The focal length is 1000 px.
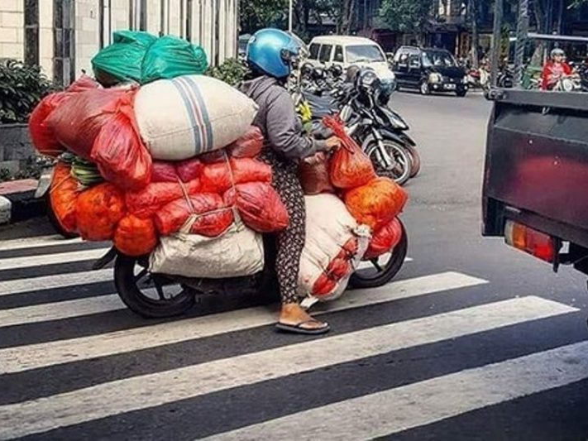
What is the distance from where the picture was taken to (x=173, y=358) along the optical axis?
5255 mm

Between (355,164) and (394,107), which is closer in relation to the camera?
(355,164)

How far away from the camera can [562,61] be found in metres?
7.00

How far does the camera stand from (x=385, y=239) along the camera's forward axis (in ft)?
21.0

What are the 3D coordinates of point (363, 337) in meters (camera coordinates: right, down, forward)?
(0.40, 0.66, 5.67)

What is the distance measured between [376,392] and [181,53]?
2.53 metres

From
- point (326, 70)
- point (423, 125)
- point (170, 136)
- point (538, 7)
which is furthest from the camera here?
point (538, 7)

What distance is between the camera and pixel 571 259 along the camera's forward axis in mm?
4514

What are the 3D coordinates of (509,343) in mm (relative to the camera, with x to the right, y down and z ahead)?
(1209, 690, 5569)

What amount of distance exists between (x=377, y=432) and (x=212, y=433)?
0.70 m

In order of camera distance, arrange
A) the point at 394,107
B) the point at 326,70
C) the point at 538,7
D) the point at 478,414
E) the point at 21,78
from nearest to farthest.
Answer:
1. the point at 478,414
2. the point at 21,78
3. the point at 326,70
4. the point at 394,107
5. the point at 538,7

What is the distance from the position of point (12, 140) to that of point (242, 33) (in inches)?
1218

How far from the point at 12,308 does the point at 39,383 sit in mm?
1501

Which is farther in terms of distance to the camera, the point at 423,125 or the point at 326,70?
the point at 423,125

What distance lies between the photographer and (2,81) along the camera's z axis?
1060 cm

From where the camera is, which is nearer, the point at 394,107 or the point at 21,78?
the point at 21,78

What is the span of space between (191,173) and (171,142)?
0.26 m

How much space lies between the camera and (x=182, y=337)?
5.62 metres

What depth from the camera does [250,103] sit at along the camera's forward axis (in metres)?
5.51

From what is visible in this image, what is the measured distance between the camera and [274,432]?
425 cm

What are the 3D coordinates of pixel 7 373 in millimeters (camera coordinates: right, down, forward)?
(-1437, 768, 5012)

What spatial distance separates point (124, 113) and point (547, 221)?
2328 mm

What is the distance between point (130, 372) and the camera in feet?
16.5
